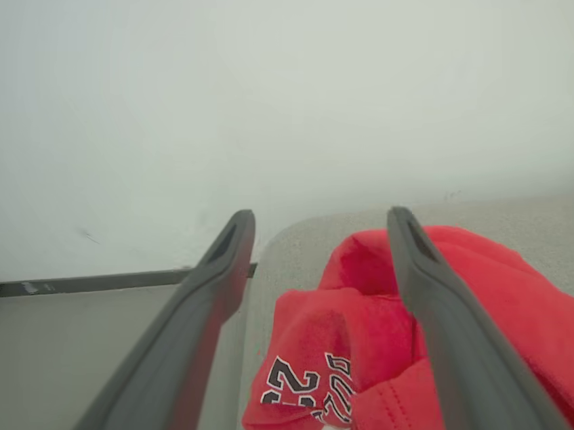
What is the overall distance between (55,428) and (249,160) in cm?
60.7

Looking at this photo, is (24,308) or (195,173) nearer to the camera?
(195,173)

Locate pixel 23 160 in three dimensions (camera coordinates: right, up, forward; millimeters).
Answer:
(-518, 108, 667)

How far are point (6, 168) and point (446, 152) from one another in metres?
0.90

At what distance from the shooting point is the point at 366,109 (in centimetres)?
62.7

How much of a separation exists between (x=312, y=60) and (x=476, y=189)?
47.9cm

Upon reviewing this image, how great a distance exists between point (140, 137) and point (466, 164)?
2.206 ft

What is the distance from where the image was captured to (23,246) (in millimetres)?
794

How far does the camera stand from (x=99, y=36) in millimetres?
538

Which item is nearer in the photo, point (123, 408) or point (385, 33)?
point (123, 408)

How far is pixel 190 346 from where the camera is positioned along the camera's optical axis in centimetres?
7.0

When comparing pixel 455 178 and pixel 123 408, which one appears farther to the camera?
pixel 455 178

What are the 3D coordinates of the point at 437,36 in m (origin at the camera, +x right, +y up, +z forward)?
(0.254, 0.303, 0.546)

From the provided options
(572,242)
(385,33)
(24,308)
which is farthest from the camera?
(24,308)

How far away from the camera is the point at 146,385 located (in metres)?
0.06

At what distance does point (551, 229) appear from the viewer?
0.40m

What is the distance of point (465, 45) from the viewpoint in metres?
0.56

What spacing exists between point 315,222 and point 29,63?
0.55m

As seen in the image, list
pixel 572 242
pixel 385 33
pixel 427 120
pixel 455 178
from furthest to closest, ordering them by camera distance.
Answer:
pixel 455 178
pixel 427 120
pixel 385 33
pixel 572 242

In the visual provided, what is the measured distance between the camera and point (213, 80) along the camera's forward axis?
0.59 metres

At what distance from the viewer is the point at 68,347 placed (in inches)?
29.37

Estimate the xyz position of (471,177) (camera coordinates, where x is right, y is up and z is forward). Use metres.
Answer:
(0.412, 0.083, 0.731)

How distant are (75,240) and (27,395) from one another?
32.2cm
